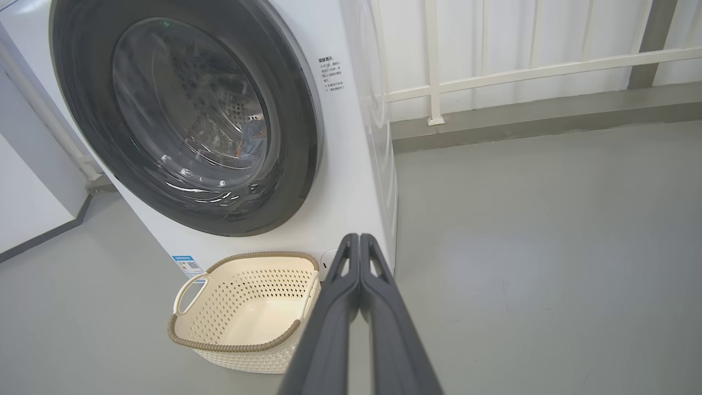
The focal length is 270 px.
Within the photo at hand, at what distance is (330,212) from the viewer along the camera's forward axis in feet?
1.73

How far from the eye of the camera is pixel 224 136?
0.58m

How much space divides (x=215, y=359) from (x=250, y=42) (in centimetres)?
49.4

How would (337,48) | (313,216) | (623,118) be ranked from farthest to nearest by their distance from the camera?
(623,118)
(313,216)
(337,48)

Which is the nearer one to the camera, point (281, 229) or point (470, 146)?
point (281, 229)

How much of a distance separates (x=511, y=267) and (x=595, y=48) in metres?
1.07

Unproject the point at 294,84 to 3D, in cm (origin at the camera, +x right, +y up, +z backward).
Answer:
(-7.2, 14.7, -35.1)

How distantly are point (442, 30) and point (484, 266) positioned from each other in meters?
0.94

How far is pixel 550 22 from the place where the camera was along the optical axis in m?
1.00

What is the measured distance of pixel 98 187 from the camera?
1541 mm

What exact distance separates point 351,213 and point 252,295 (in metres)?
0.35

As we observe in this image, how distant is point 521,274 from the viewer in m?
0.56

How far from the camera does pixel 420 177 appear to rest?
101.4 centimetres

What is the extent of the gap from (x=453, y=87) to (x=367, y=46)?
0.80 m

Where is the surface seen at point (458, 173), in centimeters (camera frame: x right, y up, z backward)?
(39.0, 8.6, -97.8)

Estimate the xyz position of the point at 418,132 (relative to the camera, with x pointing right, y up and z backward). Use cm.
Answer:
(30.1, 28.8, -120.0)

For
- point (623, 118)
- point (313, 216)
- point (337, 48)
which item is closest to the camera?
point (337, 48)

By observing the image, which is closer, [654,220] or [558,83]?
[654,220]

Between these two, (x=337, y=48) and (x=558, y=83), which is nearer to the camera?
(x=337, y=48)

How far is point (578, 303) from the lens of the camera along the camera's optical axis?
481 millimetres

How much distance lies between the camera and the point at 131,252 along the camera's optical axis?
100.4 cm

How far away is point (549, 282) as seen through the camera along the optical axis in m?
0.53

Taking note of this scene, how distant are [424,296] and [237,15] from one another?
1.896 ft
